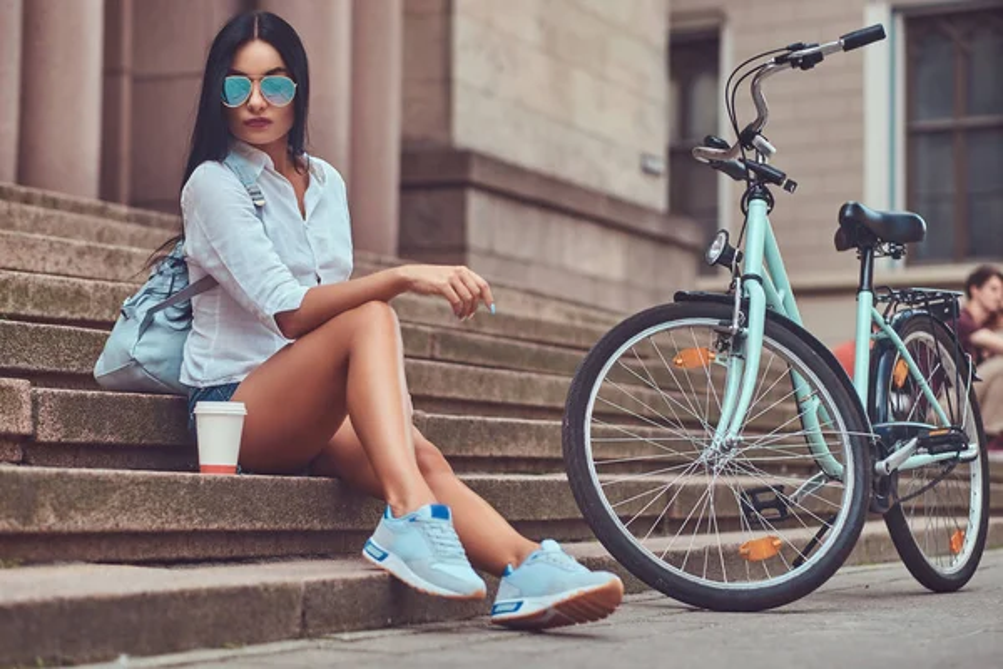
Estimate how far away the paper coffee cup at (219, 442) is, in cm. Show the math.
Edge pixels: (219, 401), (219, 474)
True size ≈ 17.3 cm
Size in pixels = 474 − 401 = 73 px
Focal length ≈ 1860 px
Distance = focal length × true size / size in pixels = 1860 × 17.3 / 73 = 440.8 cm
